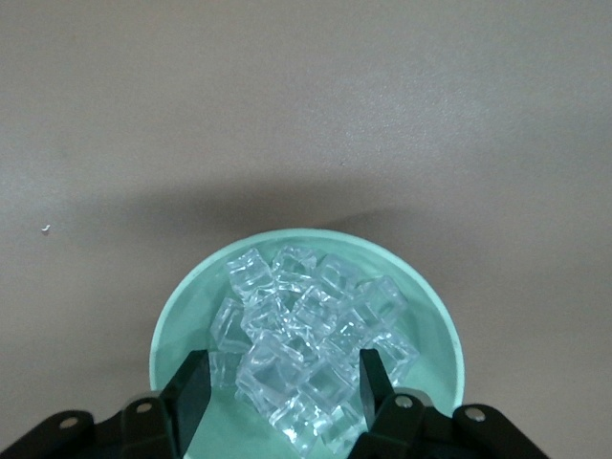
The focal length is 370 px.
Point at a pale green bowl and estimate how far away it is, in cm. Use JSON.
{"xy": [232, 430], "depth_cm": 19.0}
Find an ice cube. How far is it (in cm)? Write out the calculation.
Location: (230, 338)
Endpoints: (210, 330), (240, 323)
Size in pixels = sqrt((240 - 210)^2 + (330 - 323)^2) = 31 px
True size: about 1.6 cm
Depth = focal length * true size / size in pixels = 370 * 1.6 / 31 = 19.1 cm
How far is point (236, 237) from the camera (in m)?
0.203
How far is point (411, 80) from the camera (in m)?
0.184
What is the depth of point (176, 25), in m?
0.185
